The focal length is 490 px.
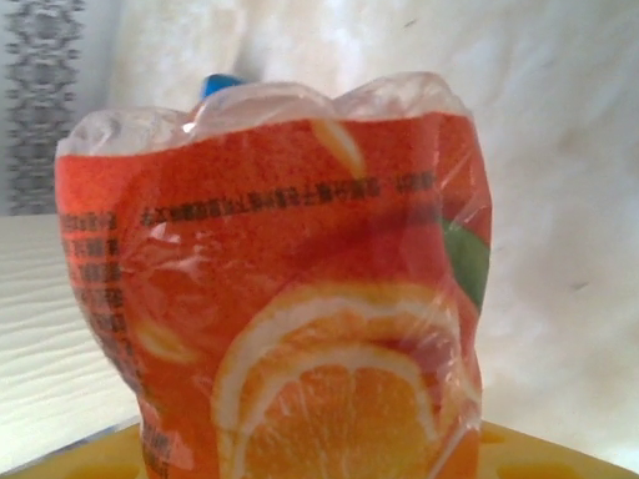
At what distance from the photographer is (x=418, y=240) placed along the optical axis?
62mm

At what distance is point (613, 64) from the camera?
17.6cm

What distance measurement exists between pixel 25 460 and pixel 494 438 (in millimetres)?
486

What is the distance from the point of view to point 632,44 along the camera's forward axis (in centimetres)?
17.1

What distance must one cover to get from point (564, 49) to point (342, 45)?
12.7cm

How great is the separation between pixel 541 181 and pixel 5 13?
53.7 cm

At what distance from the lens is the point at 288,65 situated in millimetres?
320

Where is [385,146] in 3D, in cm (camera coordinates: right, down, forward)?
(0.8, -1.1, 6.0)

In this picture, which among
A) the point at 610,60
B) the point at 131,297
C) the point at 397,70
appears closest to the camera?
the point at 131,297

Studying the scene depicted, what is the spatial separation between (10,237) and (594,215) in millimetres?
447

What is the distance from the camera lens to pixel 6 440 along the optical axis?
39.3 cm

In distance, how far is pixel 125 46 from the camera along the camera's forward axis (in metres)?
0.536

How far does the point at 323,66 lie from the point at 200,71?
16.1 centimetres

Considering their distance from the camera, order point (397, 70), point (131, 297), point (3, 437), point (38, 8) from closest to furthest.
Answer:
1. point (131, 297)
2. point (397, 70)
3. point (3, 437)
4. point (38, 8)

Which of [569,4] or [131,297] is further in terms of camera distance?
[569,4]

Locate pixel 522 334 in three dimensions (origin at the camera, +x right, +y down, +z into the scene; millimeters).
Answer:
(90, 43, 218)

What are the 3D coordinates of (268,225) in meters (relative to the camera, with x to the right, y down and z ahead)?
(-0.006, -0.002, 0.058)

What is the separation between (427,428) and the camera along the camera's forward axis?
6.2 centimetres

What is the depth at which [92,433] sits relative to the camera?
475 mm

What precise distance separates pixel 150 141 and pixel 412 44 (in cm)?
21.2

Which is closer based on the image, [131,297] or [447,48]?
[131,297]

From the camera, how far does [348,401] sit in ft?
0.191
